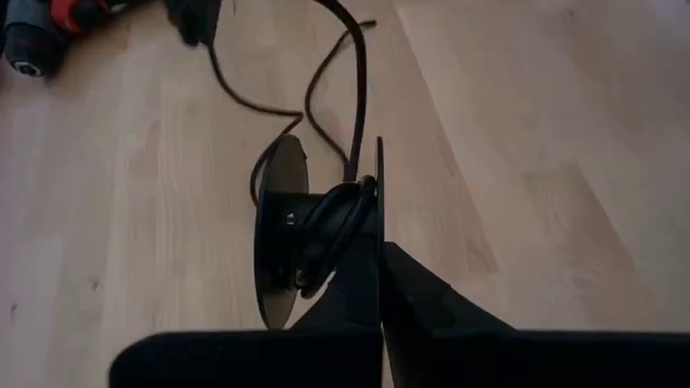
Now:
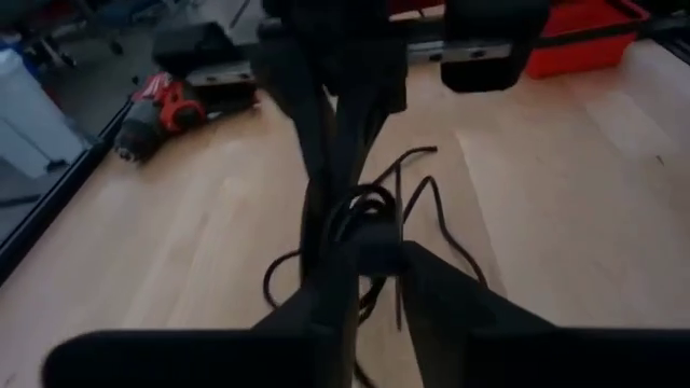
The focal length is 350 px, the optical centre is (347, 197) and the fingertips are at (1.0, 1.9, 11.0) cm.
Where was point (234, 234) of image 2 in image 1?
[193, 140]
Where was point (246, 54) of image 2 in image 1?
out of view
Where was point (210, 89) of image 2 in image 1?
out of view
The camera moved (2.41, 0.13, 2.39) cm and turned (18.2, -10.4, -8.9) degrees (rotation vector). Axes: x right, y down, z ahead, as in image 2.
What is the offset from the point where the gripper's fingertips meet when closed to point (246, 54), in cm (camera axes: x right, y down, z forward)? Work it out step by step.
Same point in image 1: out of view, so can't triangulate
Depth by eye ≈ 17.9 cm
Right of the camera = (x − centre x) × depth ÷ focal length = (246 − 347) × 17.9 ÷ 350 = -5.2 cm
Down from the camera = (y − centre y) × depth ÷ focal length = (54 − 197) × 17.9 ÷ 350 = -7.3 cm
From the fingertips = (right, down, depth) − fingertips = (-5.2, -7.3, 17.9) − (1.0, 1.9, 11.0) = (-6.2, -9.2, 6.9) cm
If I closed now, would that point be between the fingertips? no
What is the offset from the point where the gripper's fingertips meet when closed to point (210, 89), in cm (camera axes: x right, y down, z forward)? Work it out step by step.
Same point in image 1: out of view, so can't triangulate
Depth by eye ≈ 20.7 cm
Right of the camera = (x − centre x) × depth ÷ focal length = (210 − 347) × 20.7 ÷ 350 = -8.1 cm
Down from the camera = (y − centre y) × depth ÷ focal length = (89 − 197) × 20.7 ÷ 350 = -6.4 cm
From the fingertips = (right, down, depth) − fingertips = (-8.1, -6.4, 20.7) − (1.0, 1.9, 11.0) = (-9.1, -8.3, 9.7) cm
If I closed now, would that point be between the fingertips? no
